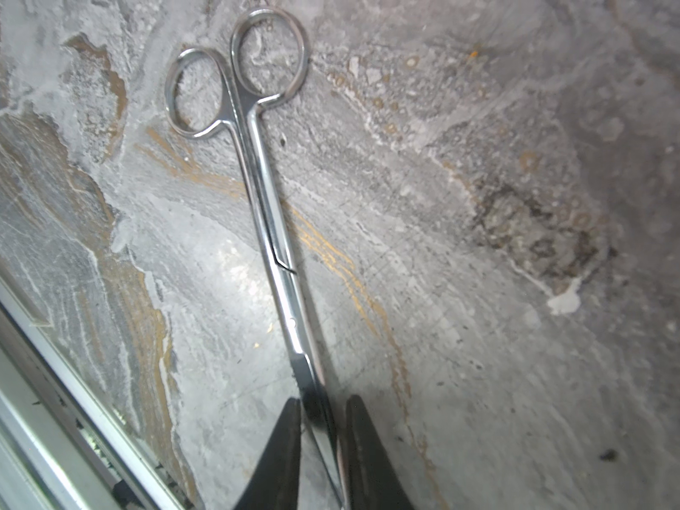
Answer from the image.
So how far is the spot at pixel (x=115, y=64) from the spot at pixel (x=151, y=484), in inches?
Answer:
7.3 inches.
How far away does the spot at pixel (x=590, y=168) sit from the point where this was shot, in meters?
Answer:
0.084 meters.
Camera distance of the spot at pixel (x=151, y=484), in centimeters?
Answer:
13.9 centimeters.
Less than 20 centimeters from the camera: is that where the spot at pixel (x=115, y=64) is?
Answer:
Yes.
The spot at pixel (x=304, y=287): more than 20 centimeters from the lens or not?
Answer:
No.
